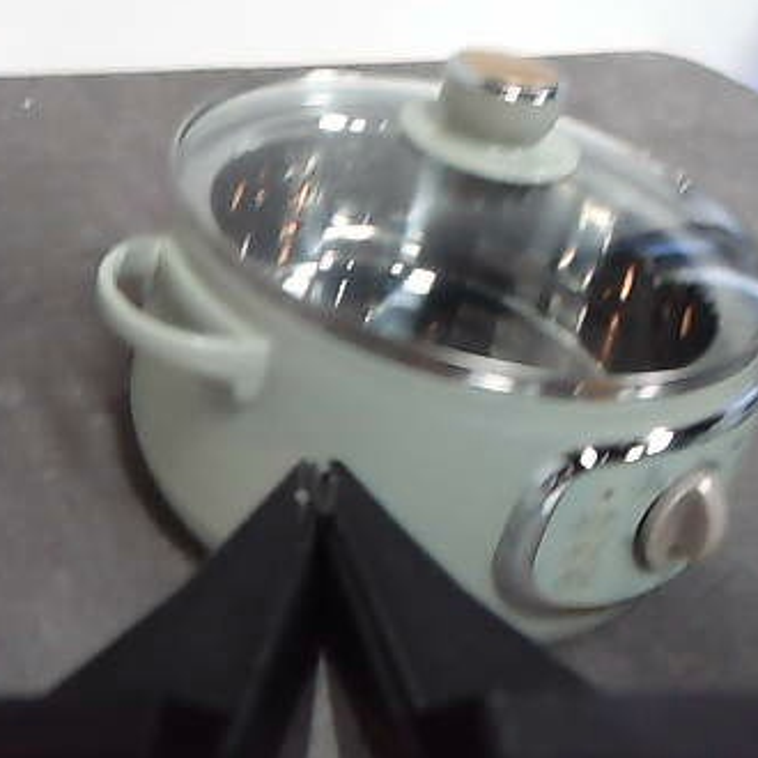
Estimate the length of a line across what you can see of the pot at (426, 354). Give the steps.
Physical size ≈ 22.5 cm
Opposite edges: (144, 236), (756, 411)
Apparent size = √((756 - 144)² + (411 - 236)²) = 637 px
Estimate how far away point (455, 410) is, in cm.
31.9
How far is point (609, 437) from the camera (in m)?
0.329
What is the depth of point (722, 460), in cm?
35.9
